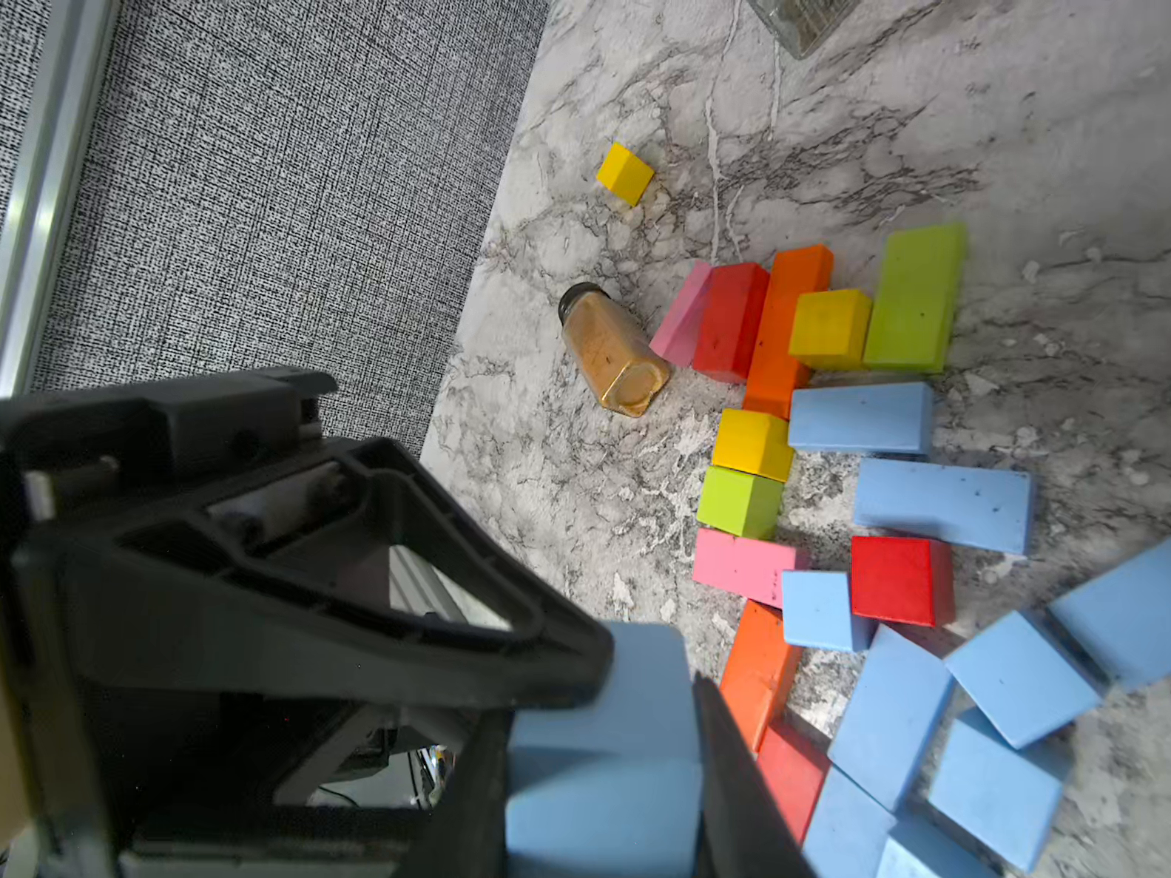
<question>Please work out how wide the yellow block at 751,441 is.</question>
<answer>4.0 centimeters</answer>
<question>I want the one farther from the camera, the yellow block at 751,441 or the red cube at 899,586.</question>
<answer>the yellow block</answer>
